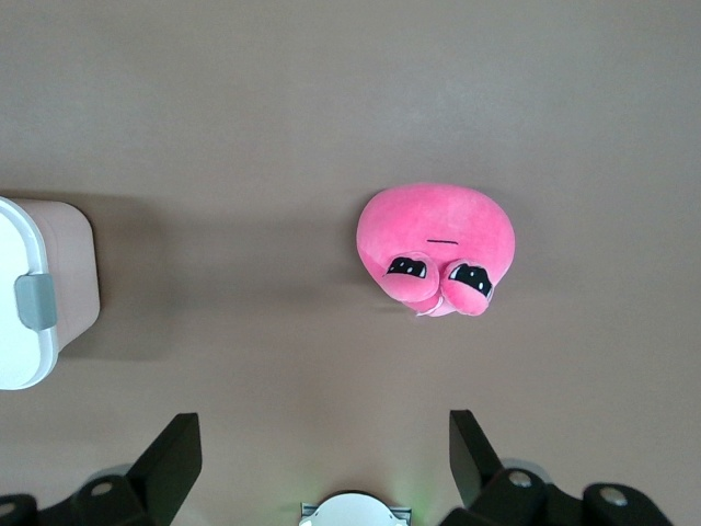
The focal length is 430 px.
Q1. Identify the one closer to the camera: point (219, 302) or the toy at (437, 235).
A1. The toy at (437, 235)

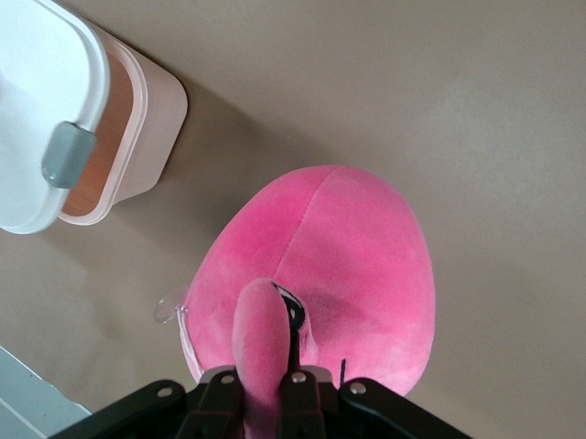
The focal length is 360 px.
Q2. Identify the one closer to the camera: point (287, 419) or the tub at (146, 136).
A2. Point (287, 419)

